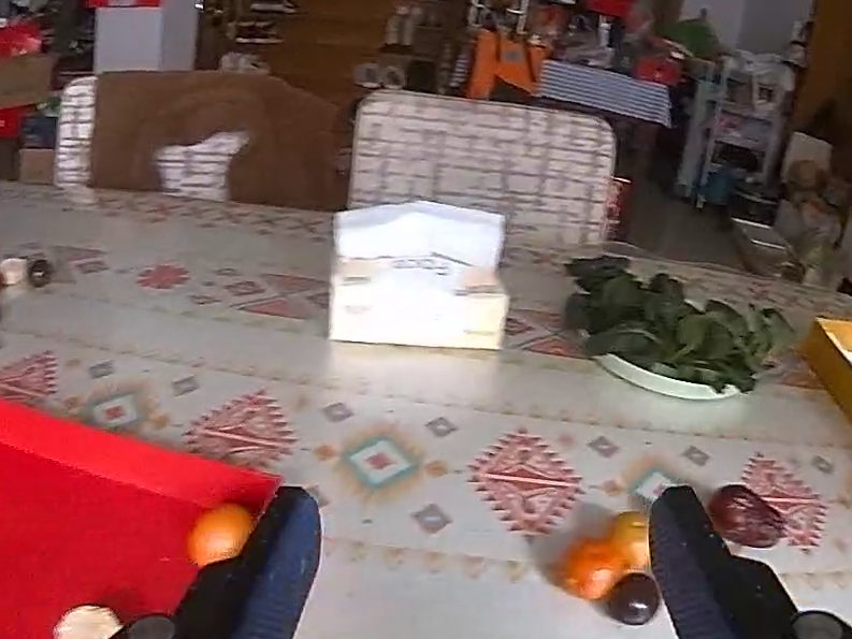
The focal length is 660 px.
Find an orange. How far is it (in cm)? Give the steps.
Pixel: (594, 565)
Endpoints: (570, 591), (614, 543)
Size in pixels = √((614 − 570)² + (591 − 543)²) = 65 px
Actual size ≈ 3.3 cm
Depth = focal length × actual size / size in pixels = 660 × 3.3 / 65 = 33.5 cm
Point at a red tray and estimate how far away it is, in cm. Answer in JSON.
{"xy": [3, 516], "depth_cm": 28.4}
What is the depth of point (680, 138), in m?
4.058
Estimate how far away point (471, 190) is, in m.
1.006
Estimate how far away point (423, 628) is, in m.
0.294
